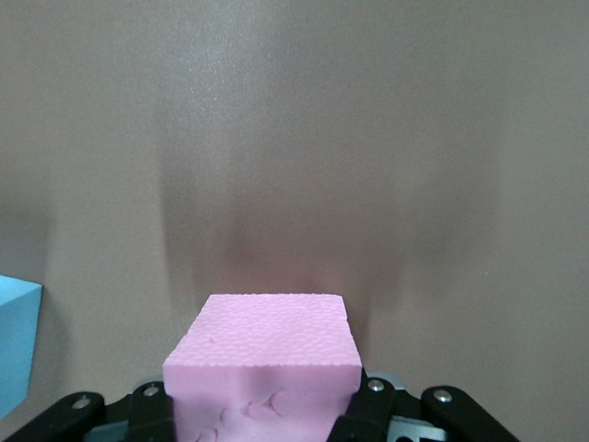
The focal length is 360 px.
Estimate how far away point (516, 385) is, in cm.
16.9
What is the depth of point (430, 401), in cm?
10.4
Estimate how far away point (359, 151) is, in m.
0.151
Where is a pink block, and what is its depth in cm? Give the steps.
Location: (264, 368)
Opposite edges: (163, 368), (361, 368)
Apparent size = 361 − 163 = 198 px
Physical size ≈ 5.7 cm
Distance from the camera = focal length × physical size ÷ apparent size = 360 × 5.7 ÷ 198 = 10.4 cm
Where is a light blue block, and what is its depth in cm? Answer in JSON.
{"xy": [19, 295], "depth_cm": 14.9}
